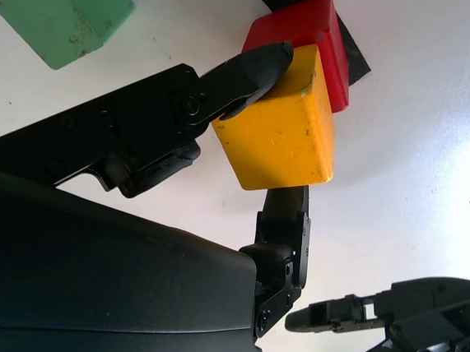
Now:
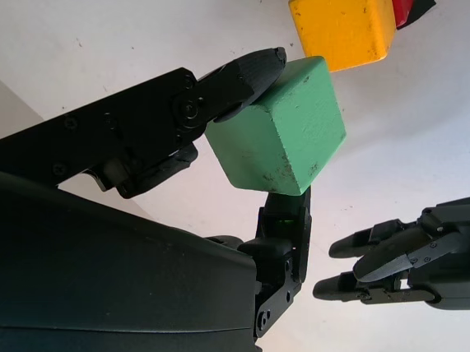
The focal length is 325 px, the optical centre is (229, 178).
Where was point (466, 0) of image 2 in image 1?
[400, 66]
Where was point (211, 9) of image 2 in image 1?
[106, 64]
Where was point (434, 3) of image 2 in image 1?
[369, 70]
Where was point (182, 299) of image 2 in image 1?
on the gripper
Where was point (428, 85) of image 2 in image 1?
[365, 142]
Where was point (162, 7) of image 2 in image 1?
[37, 61]
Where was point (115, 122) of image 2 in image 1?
on the gripper
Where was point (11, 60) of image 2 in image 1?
out of view
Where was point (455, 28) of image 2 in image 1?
[390, 91]
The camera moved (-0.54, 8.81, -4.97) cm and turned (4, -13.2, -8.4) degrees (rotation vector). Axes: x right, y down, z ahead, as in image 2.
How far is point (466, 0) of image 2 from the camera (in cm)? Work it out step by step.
Match in image 1: (400, 66)
Lens distortion: small
Without the rotation = (400, 66) rotated by (-4, 13.2, 8.4) degrees = (522, 110)
Disparity in y = 110 - 0 = 110 px
Pixels from centre = 110 - 178 = -68 px
Depth = (focal length * move down - pixels from centre * move ahead) / disparity = (325 * 8.81 - (-68) * (-4.97)) / 110 = (2863.25 - 337.96) / 110 = 2525.29 / 110 = 23.0 cm
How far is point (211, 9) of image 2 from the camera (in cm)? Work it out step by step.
Match in image 1: (106, 64)
Lens distortion: small
Without the rotation = (106, 64) rotated by (-4, 13.2, 8.4) degrees = (202, 84)
Disparity in y = 84 - 9 = 75 px
Pixels from centre = 84 - 178 = -94 px
Depth = (focal length * move down - pixels from centre * move ahead) / disparity = (325 * 8.81 - (-94) * (-4.97)) / 75 = (2863.25 - 467.18) / 75 = 2396.07 / 75 = 31.9 cm
